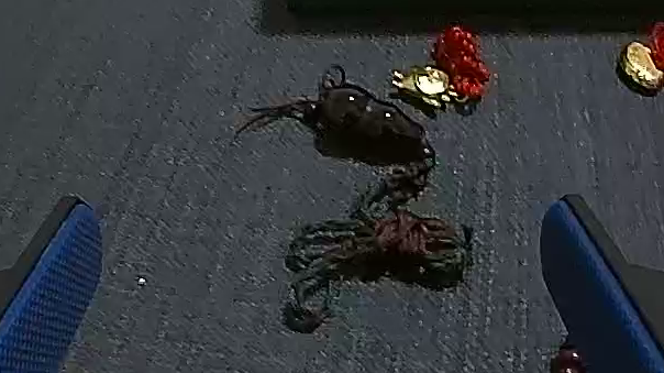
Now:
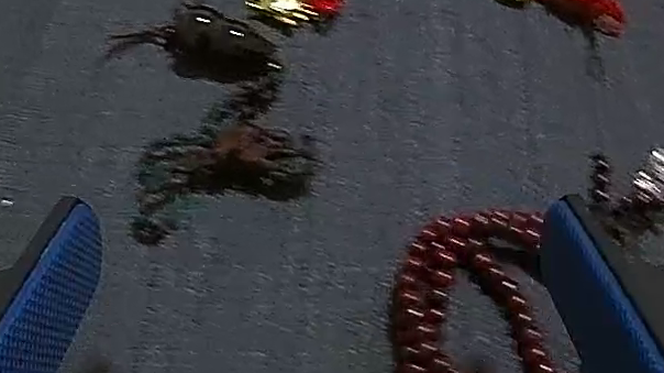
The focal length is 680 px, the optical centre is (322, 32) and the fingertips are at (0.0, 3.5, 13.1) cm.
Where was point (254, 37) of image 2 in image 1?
[402, 119]
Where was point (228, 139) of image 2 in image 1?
[385, 226]
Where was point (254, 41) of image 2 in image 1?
[402, 122]
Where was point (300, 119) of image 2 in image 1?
[451, 206]
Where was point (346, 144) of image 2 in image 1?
[495, 233]
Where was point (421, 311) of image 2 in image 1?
out of view
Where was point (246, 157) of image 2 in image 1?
[405, 246]
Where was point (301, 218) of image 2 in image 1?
[456, 308]
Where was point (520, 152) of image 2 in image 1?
[658, 242]
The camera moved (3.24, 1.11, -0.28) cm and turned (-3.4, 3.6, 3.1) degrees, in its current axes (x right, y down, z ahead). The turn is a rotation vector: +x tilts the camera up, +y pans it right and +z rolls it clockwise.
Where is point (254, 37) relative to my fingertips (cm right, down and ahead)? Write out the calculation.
In image 1: (402, 119)
Lens distortion: small
Corrected for the turn = (402, 119) rotated by (3.4, -3.6, -3.1) degrees = (362, 75)
Parallax in x = 362 − 254 = 108 px
Pixels from centre = 362 − 322 = 40 px
Depth = (focal length × move right − pixels from centre × move ahead) ÷ parallax = (680 × 3.24 − 40 × (-0.28)) ÷ 108 = (2203.2 − (-11.2)) ÷ 108 = 2214.4 ÷ 108 = 20.5 cm
Right of the camera = (x − centre x) × depth ÷ focal length = (254 − 322) × 20.5 ÷ 680 = -2.0 cm
Down from the camera = (y − centre y) × depth ÷ focal length = (37 − 32) × 20.5 ÷ 680 = 0.2 cm
Offset = (right, down, depth) − fingertips = (-2.0, 0.2, 20.5) − (0.0, 3.5, 13.1) = (-2.0, -3.3, 7.4) cm
Between the fingers? no
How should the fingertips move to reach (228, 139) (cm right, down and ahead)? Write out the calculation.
In image 1: (385, 226)
Lens distortion: small
Corrected for the turn = (385, 226) rotated by (3.4, -3.6, -3.1) degrees = (351, 180)
Parallax in x = 351 − 228 = 123 px
Pixels from centre = 351 − 322 = 29 px
Depth = (focal length × move right − pixels from centre × move ahead) ÷ parallax = (680 × 3.24 − 29 × (-0.28)) ÷ 123 = (2203.2 − (-8.12)) ÷ 123 = 2211.32 ÷ 123 = 18.0 cm
Right of the camera = (x − centre x) × depth ÷ focal length = (228 − 322) × 18.0 ÷ 680 = -2.5 cm
Down from the camera = (y − centre y) × depth ÷ focal length = (139 − 32) × 18.0 ÷ 680 = 2.8 cm
Offset = (right, down, depth) − fingertips = (-2.5, 2.8, 18.0) − (0.0, 3.5, 13.1) = (-2.5, -0.7, 4.9) cm
Between the fingers? no
